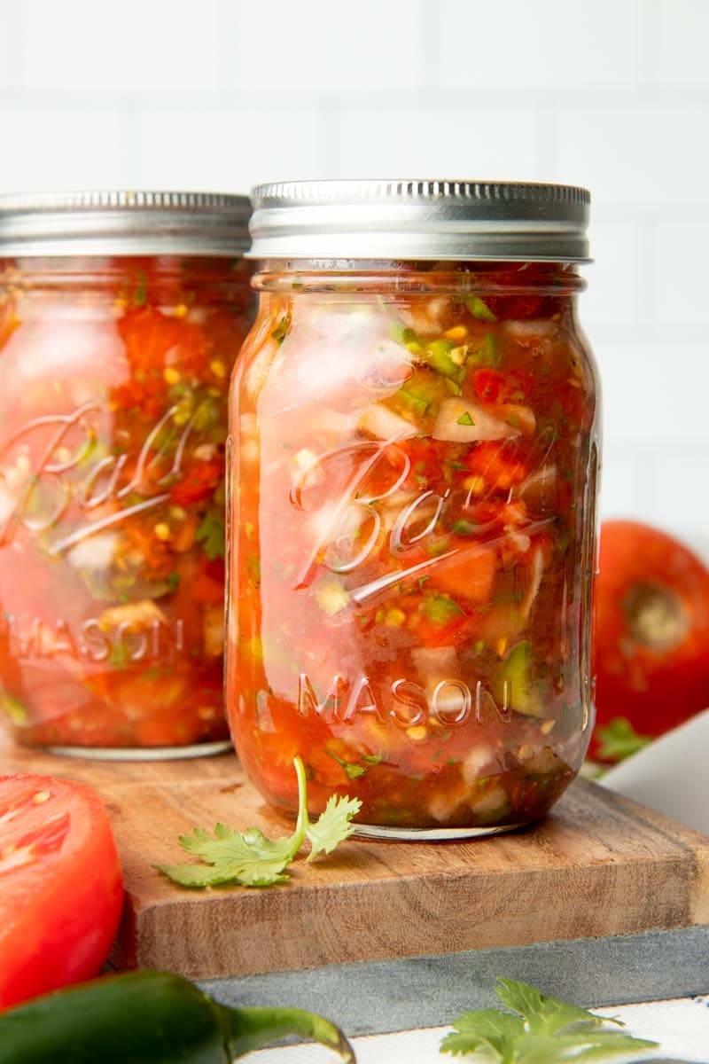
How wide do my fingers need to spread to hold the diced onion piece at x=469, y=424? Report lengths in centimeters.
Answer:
0.8 centimeters
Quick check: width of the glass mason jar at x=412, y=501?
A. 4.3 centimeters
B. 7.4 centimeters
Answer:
B
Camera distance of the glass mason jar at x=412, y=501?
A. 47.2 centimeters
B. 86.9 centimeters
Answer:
A
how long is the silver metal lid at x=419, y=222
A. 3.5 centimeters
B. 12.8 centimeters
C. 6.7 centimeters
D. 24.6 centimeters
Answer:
C
